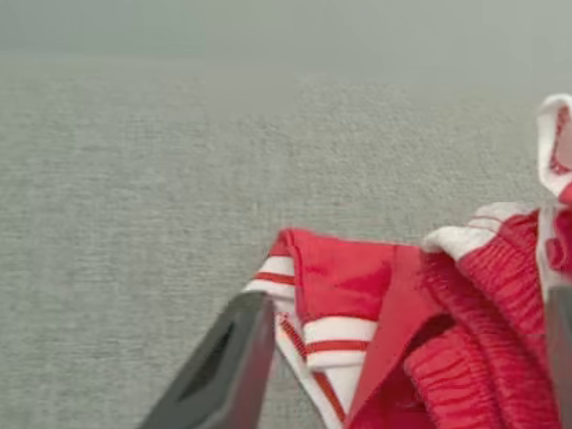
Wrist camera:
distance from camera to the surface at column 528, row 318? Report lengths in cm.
About 16.3 cm.

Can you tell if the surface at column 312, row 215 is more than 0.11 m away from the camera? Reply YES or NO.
YES.

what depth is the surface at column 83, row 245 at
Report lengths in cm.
About 23.9 cm.

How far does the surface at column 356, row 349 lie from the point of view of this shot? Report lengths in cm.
About 20.4 cm.

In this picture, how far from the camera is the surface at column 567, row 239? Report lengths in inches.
About 6.1 in.

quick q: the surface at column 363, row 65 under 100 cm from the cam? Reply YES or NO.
YES.

